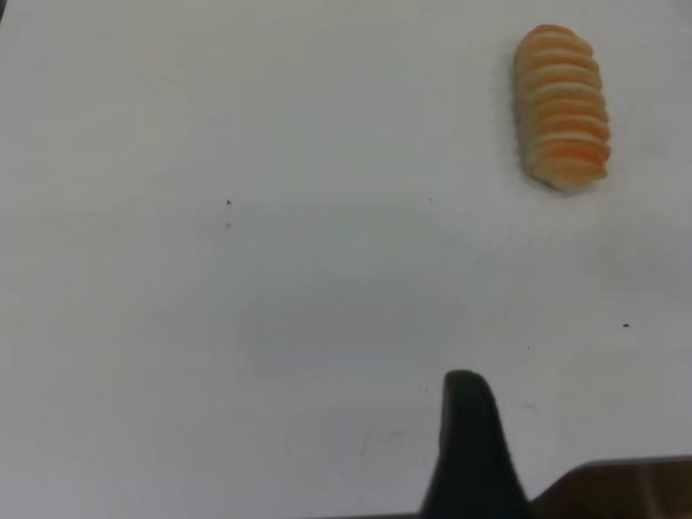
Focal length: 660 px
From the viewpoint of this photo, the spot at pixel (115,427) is 42.5 cm away.
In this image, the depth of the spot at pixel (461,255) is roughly 48.3 cm.
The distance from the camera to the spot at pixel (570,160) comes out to 48.1 cm.
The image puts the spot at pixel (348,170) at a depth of 51.9 cm.
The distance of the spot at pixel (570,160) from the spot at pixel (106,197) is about 34.3 cm.
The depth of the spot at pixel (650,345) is 44.4 cm.
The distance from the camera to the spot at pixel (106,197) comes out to 50.1 cm.
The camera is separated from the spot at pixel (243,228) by 49.5 cm.
